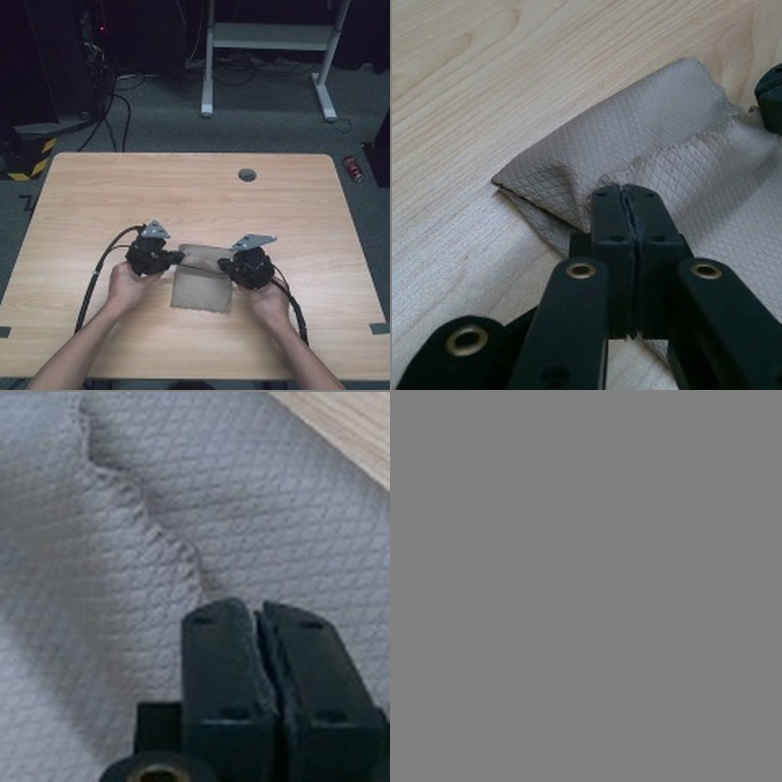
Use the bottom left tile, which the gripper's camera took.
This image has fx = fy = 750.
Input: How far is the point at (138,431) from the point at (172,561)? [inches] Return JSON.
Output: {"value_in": 1.5}
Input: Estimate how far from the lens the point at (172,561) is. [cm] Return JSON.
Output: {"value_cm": 11.6}
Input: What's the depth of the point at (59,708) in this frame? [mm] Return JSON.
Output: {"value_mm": 131}
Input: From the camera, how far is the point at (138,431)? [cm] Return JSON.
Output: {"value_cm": 14.2}
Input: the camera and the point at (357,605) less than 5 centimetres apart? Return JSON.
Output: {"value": false}
